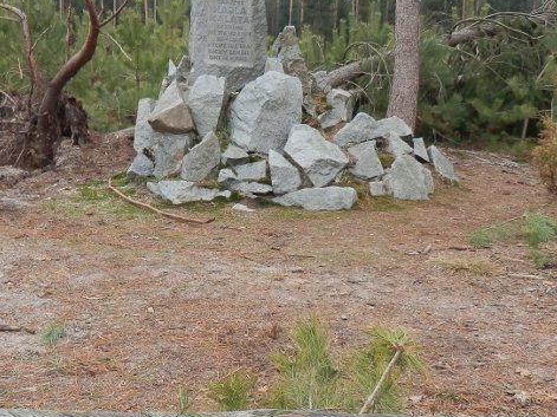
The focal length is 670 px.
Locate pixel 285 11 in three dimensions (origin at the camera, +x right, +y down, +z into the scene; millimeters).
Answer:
(328, -10164, 35099)

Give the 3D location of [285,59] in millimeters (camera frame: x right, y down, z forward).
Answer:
(90, -2088, 9542)

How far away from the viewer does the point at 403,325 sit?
3.75 m

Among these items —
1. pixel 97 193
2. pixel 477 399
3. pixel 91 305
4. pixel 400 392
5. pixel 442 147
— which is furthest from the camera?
pixel 442 147

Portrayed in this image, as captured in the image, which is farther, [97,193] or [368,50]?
[368,50]

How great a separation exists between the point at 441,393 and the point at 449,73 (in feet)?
34.2

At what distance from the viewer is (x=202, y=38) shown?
29.6ft

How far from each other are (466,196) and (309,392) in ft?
22.4

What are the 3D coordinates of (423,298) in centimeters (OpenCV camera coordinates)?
(93, 58, 435)

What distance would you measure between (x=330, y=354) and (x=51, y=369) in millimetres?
1310

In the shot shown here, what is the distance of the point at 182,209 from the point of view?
24.3ft

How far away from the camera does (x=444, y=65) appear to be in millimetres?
12393

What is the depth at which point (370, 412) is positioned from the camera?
6.80ft

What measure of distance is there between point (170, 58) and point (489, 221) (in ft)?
21.5

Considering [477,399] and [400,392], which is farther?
[477,399]

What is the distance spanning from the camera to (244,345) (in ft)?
11.0

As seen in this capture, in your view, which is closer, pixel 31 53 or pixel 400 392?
pixel 400 392

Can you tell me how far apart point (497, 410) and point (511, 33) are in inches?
442

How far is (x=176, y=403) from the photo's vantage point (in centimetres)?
272

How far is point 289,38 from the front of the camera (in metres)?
9.87

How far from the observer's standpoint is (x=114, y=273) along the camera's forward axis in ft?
15.3

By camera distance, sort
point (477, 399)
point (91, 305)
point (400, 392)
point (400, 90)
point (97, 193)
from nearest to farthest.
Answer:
1. point (400, 392)
2. point (477, 399)
3. point (91, 305)
4. point (97, 193)
5. point (400, 90)

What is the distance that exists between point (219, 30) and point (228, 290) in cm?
548
